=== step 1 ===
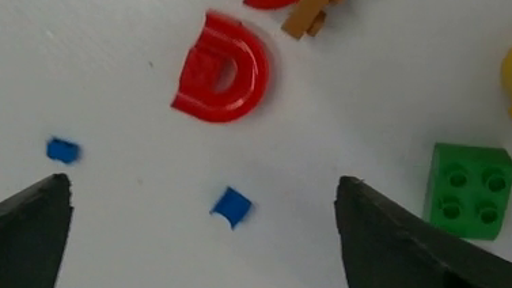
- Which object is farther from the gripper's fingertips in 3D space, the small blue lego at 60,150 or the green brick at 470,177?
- The small blue lego
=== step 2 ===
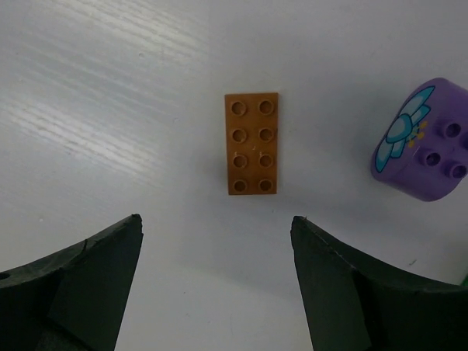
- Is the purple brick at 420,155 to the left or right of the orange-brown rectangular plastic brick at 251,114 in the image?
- Right
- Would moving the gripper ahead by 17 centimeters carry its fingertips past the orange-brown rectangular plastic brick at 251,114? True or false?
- True
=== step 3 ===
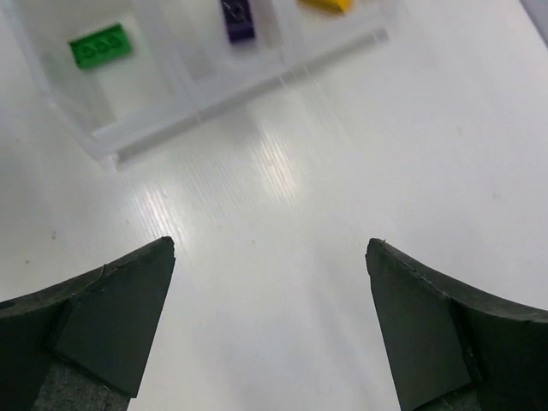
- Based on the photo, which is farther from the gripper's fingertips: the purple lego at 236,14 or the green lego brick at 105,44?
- The green lego brick
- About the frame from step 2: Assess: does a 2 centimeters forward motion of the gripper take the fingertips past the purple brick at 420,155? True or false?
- False
